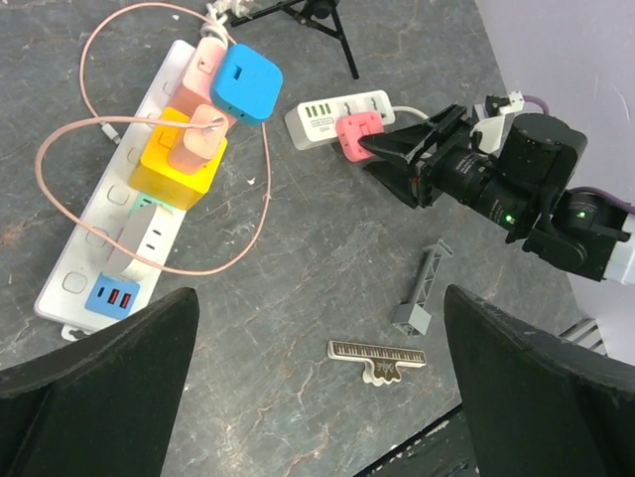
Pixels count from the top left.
[request] is the camera less than 100 centimetres away from the plug at (357, 133)
[reply] Yes
[request] is the camera less than 20 centimetres away from the spot at pixel (267, 309)
[reply] No
[request] is the camera less than 20 centimetres away from the spot at pixel (157, 433)
[reply] Yes
[request] is the camera less than 80 centimetres away from the spot at pixel (310, 307)
[reply] Yes
